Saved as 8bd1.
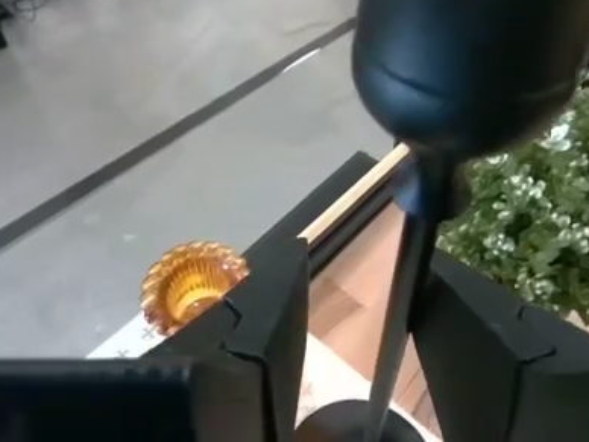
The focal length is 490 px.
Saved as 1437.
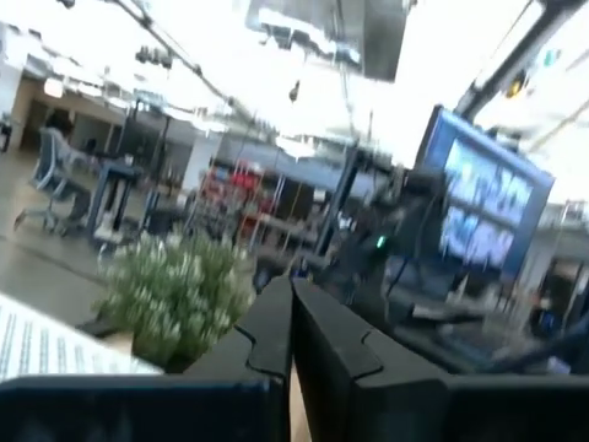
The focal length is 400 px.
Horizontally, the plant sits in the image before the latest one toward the right.
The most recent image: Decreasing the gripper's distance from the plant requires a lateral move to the left.
